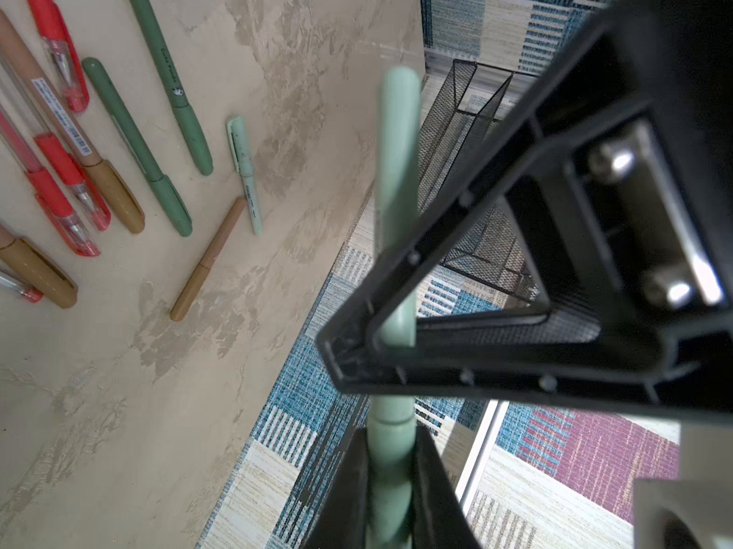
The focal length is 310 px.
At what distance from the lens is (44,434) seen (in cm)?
28.2

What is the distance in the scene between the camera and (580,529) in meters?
0.473

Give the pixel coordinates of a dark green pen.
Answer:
[168,67]

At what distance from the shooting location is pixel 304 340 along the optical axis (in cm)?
66.2

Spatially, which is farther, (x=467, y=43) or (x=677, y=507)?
(x=467, y=43)

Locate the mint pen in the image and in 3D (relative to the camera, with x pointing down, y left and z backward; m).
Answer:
(398, 154), at (-0.026, -0.008, -0.072)

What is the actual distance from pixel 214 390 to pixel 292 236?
0.753 feet

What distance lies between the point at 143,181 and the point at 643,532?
0.351 metres

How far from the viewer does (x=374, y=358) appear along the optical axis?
0.071 metres

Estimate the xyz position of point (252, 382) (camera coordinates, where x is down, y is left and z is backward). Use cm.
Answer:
(16.6, 18.6, -53.5)

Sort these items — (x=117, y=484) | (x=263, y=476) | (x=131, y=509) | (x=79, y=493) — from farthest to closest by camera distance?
(x=263, y=476)
(x=131, y=509)
(x=117, y=484)
(x=79, y=493)

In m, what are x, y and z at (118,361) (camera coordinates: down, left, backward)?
(0.076, 0.230, -0.314)

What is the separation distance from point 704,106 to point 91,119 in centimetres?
30.5

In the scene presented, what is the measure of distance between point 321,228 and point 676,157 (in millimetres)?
521

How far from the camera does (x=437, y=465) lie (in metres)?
0.077

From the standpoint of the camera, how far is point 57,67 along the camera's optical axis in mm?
198

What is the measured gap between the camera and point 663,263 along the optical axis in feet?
0.154

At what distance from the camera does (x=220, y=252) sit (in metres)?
0.370

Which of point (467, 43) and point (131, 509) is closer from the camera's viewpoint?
point (131, 509)
